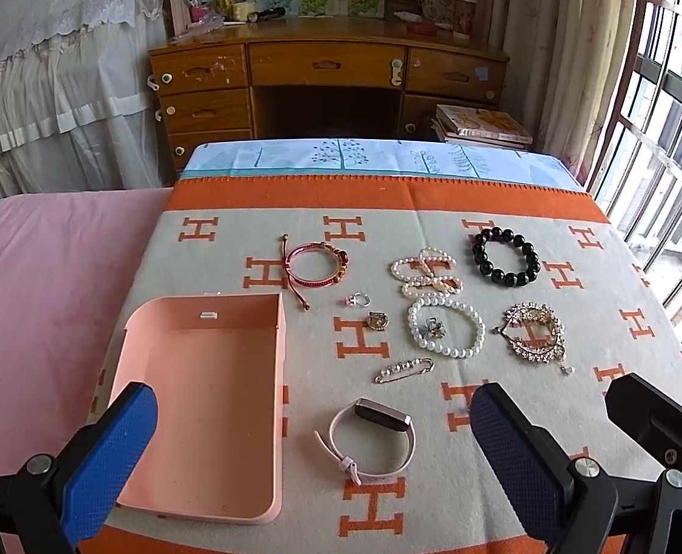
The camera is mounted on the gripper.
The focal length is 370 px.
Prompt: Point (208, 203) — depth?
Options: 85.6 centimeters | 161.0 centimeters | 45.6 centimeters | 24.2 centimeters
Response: 45.6 centimeters

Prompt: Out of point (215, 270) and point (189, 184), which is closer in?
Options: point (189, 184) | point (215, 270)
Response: point (215, 270)

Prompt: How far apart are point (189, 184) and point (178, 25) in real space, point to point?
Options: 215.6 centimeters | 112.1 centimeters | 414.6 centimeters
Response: 112.1 centimeters

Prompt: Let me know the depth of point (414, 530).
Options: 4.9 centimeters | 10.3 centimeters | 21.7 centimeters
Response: 21.7 centimeters

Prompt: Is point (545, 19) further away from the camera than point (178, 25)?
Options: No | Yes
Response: No

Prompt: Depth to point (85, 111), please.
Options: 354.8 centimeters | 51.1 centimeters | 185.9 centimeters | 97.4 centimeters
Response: 97.4 centimeters

